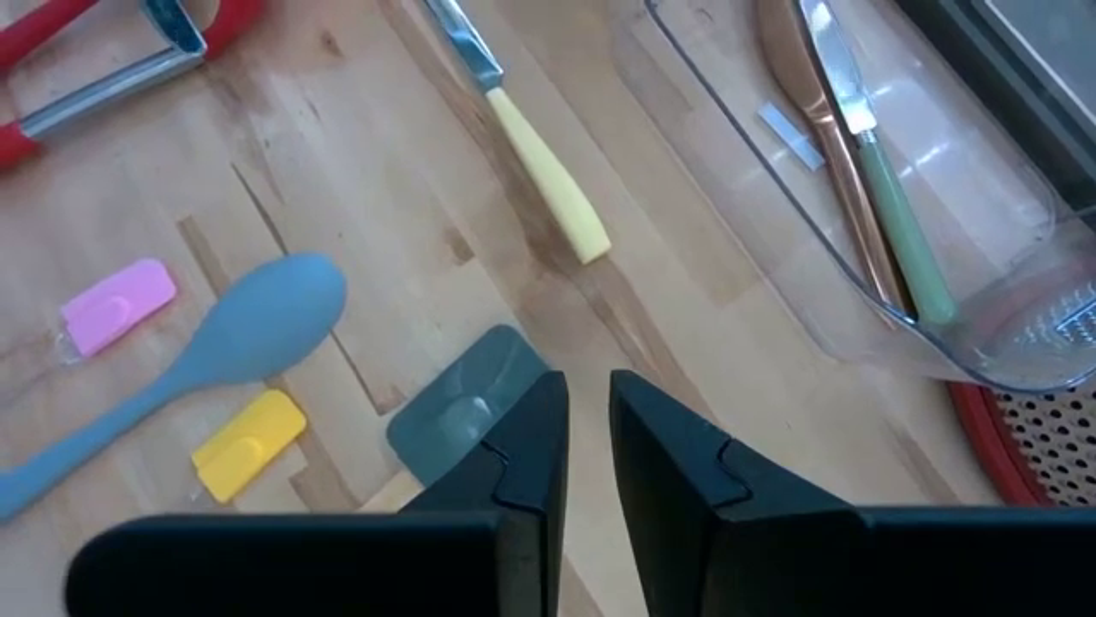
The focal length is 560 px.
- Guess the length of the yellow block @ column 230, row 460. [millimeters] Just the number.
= 59
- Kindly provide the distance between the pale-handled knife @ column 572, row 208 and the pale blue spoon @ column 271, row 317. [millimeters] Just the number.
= 168
